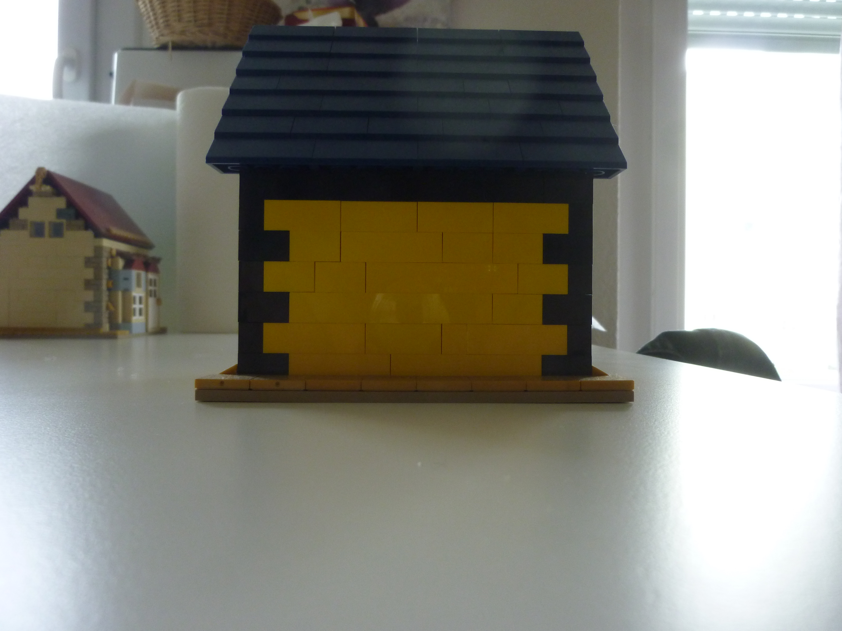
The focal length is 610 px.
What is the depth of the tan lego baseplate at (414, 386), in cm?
24.1
